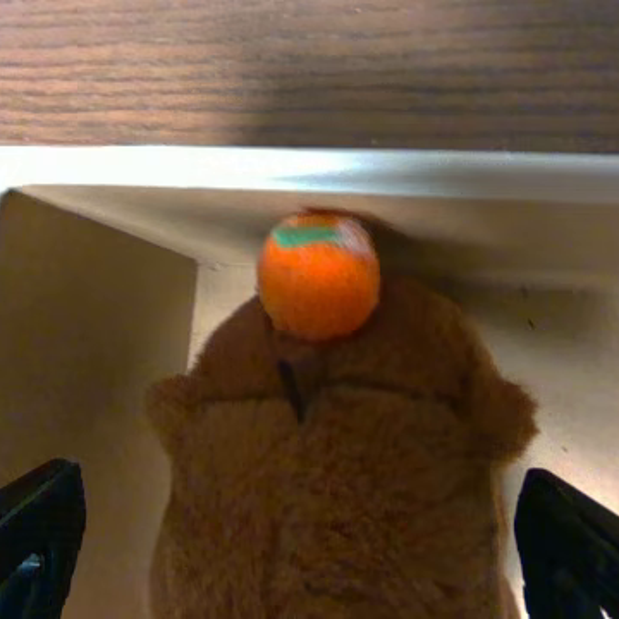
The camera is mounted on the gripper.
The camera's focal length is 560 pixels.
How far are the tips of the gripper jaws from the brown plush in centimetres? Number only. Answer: 1.1
